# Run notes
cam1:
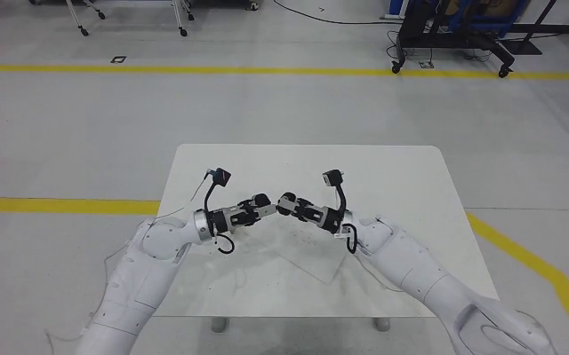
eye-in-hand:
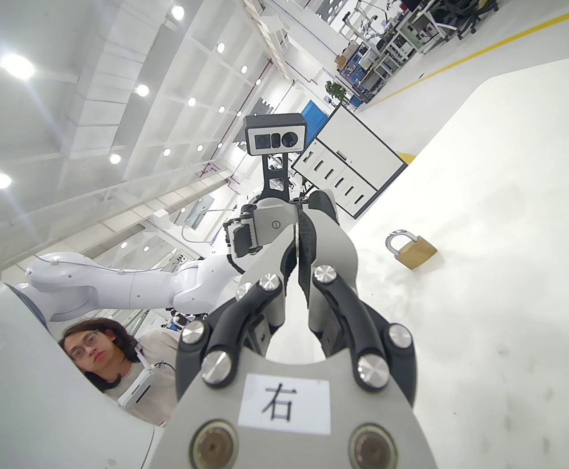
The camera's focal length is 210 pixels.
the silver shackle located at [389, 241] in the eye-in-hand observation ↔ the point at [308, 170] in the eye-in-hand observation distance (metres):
1.85
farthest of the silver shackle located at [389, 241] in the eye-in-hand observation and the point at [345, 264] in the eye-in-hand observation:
silver shackle located at [389, 241] in the eye-in-hand observation
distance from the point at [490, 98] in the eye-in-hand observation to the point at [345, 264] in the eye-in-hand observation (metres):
0.48
